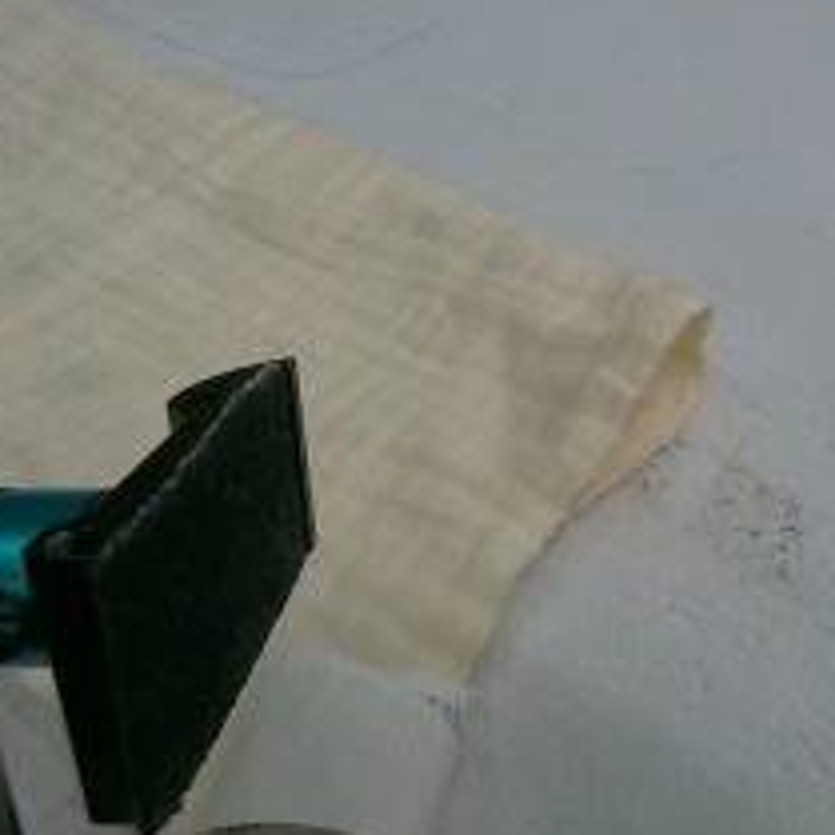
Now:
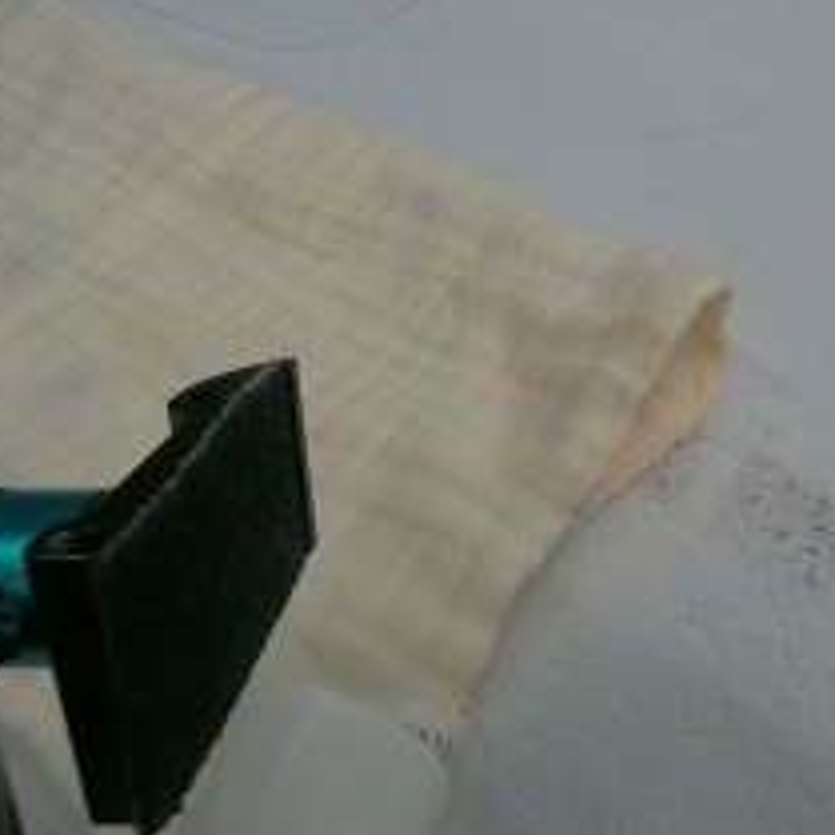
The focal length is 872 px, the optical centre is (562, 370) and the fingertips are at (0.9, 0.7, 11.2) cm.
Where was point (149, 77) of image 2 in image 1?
[157, 96]
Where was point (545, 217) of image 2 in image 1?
[541, 239]
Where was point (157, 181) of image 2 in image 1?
[165, 194]
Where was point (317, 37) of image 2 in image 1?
[316, 67]
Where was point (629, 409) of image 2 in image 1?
[620, 414]
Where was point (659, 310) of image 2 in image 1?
[649, 325]
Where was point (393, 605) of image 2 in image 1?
[401, 585]
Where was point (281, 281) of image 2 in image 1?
[287, 290]
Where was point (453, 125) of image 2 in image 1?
[448, 154]
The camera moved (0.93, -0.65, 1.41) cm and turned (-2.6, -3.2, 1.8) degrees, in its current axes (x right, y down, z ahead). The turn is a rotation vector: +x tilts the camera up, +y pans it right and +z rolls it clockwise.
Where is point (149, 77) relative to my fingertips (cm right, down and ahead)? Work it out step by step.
In image 1: (157, 96)
Lens distortion: small
Corrected for the turn = (157, 96) rotated by (2.6, 3.2, -1.8) degrees = (200, 71)
Shift in x = 200 - 149 = 51 px
Pixels from centre = 200 - 562 = -362 px
Depth = (focal length * move right - pixels from centre * move ahead) / shift = (872 * 0.93 - (-362) * 1.41) / 51 = (810.96 - (-510.42)) / 51 = 1321.38 / 51 = 25.9 cm
Right of the camera ~ -12.4 cm
Down from the camera ~ -8.8 cm
Offset = (right, down, depth) - fingertips = (-12.4, -8.8, 25.9) - (0.9, 0.7, 11.2) = (-13.3, -9.5, 14.7) cm
Between the fingers? no
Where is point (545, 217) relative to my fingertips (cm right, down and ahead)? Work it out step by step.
In image 1: (541, 239)
Lens distortion: small
Corrected for the turn = (541, 239) rotated by (2.6, 3.2, -1.8) degrees = (585, 198)
Shift in x = 585 - 545 = 40 px
Pixels from centre = 585 - 562 = 23 px
Depth = (focal length * move right - pixels from centre * move ahead) / shift = (872 * 0.93 - 23 * 1.41) / 40 = (810.96 - 32.43) / 40 = 778.53 / 40 = 19.5 cm
Right of the camera = (x - centre x) * depth / focal length = (545 - 562) * 19.5 / 872 = -0.4 cm
Down from the camera = (y - centre y) * depth / focal length = (217 - 370) * 19.5 / 872 = -3.4 cm
Offset = (right, down, depth) - fingertips = (-0.4, -3.4, 19.5) - (0.9, 0.7, 11.2) = (-1.3, -4.1, 8.3) cm
Between the fingers? no
